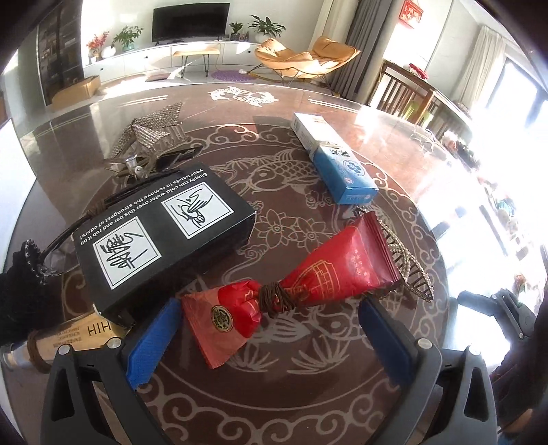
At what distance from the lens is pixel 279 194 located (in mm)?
175

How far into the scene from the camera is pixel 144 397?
3.09 inches

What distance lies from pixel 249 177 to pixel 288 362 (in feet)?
0.482

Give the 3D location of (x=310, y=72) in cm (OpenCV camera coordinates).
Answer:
(33.5, -132.8, 129.1)

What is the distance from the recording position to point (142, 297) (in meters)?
0.091

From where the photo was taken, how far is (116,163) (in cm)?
12.3

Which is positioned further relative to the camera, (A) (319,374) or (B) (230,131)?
(B) (230,131)

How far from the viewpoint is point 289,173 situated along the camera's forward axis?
0.192 meters

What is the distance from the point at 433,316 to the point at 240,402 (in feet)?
0.565

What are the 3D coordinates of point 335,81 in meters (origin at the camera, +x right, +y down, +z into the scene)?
(0.781, -1.826, 1.872)

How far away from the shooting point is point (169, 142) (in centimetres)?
14.2

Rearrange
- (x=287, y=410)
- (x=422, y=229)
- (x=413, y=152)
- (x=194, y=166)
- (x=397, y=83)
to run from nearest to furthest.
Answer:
1. (x=287, y=410)
2. (x=194, y=166)
3. (x=422, y=229)
4. (x=413, y=152)
5. (x=397, y=83)

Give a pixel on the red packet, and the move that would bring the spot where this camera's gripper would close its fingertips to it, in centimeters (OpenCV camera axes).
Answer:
(301,291), offset (1.4, -1.2, -4.5)

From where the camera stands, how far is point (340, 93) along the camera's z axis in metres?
1.923

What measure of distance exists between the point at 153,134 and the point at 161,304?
0.393 ft

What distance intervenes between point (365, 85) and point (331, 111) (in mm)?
2180

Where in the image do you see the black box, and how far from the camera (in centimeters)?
(164, 233), 10.0 centimeters

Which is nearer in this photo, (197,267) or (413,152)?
(197,267)

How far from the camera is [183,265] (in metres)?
0.102
